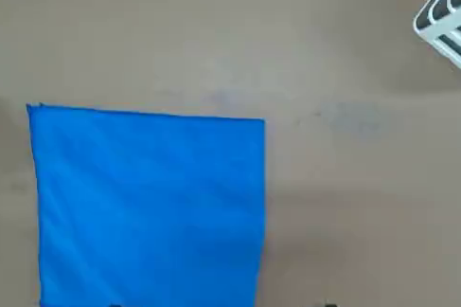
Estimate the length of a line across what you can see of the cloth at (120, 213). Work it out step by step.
Physical span ≈ 37.8 cm
Edge pixels: (39, 208), (264, 223)
Span in pixels = √((264 - 39)² + (223 - 208)²) = 225 px
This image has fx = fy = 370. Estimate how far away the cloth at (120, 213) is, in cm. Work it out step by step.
Depth = focal length × physical span / span in pixels = 370 × 37.8 / 225 = 62.2 cm
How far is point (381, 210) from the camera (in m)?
0.614
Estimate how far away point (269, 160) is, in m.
0.599
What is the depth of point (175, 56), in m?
0.570
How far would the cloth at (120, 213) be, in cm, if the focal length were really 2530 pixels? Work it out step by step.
Depth = focal length × physical span / span in pixels = 2530 × 37.8 / 225 = 425.0 cm
